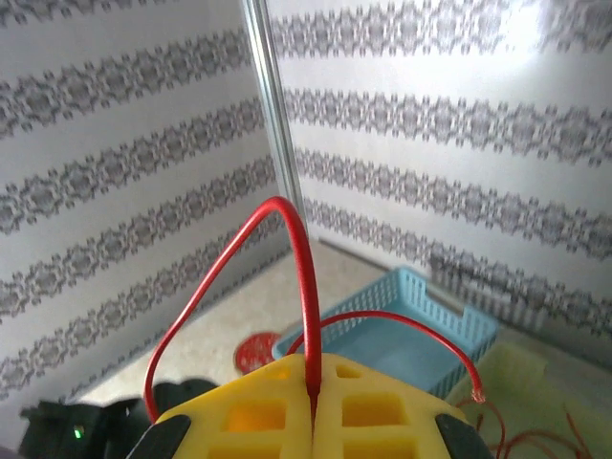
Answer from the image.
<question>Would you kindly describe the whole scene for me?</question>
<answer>A yellow gripper at the bottom of the view faces the corner of a workspace enclosed by pale panels with rows of grey ornamental patterns. A red cable loops up in front of the camera, and a blue plastic basket sits beside a pale yellow container with red wires in it. A round red item and some dark objects are also on the light surface.</answer>
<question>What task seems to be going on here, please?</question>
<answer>The gripper seems to be handling red cables, perhaps to sort them into the baskets.</answer>
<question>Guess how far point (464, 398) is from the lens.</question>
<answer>It's about 0.500 metres away.</answer>
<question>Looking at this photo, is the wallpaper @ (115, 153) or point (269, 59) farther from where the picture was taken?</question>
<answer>Point (269, 59), it's more distant.</answer>
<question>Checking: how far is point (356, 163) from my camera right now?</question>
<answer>It's roughly 0.771 metres from the lens.</answer>
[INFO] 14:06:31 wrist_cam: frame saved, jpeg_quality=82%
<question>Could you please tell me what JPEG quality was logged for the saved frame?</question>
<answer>The logged JPEG quality was 82%.</answer>
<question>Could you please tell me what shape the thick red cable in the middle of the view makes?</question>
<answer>A tall, narrow arch</answer>
